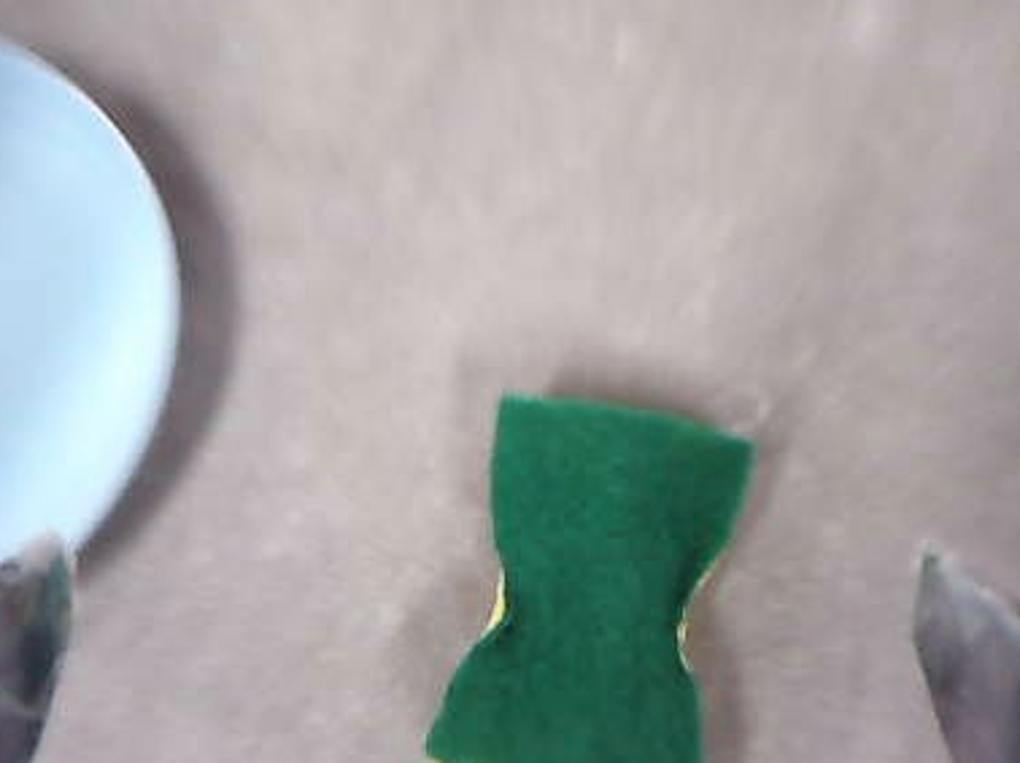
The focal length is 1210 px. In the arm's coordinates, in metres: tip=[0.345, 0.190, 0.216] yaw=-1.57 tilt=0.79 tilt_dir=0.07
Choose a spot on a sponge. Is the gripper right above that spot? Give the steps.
Sponge: at (570, 710)
Spot straight below the gripper: (537, 740)
Gap right in the image ≈ 0.008 m
Gap up in the image ≈ 0.006 m
Image right, in the arm's axes = (cos(yaw), sin(yaw)) = (cos(-1.57), sin(-1.57)) = (0.001, -1.000)
Image up, in the arm's axes = (-sin(yaw), cos(yaw)) = (1.000, 0.001)
Move = gap right × image right + gap up × image up = 0.008 × (0.001, -1.000) + 0.006 × (1.000, 0.001) = (0.006, -0.008) m
Goal = tip + move = (0.345, 0.190) + (0.006, -0.008) = (0.351, 0.182) m
Length of the move = √(0.006² + (-0.008)²) = 0.010 m
Lined up (within 0.02 m)? 0.010 < 0.02, so yes
